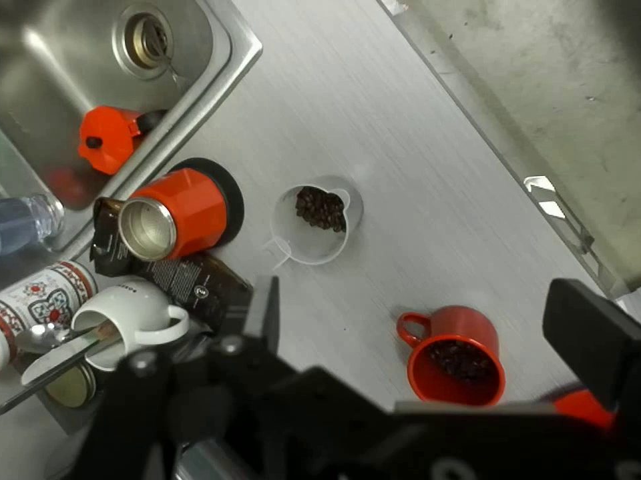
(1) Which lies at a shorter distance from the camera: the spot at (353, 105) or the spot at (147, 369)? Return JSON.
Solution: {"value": "spot at (147, 369)"}
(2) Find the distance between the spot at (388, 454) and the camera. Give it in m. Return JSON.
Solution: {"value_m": 0.076}
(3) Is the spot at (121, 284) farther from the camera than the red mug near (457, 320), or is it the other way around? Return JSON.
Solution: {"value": "spot at (121, 284)"}
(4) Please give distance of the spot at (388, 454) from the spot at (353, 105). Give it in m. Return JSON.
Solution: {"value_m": 0.494}
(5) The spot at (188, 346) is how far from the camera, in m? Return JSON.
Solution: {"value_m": 0.609}
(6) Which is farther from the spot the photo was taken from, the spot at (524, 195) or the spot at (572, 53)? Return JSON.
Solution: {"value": "spot at (572, 53)"}
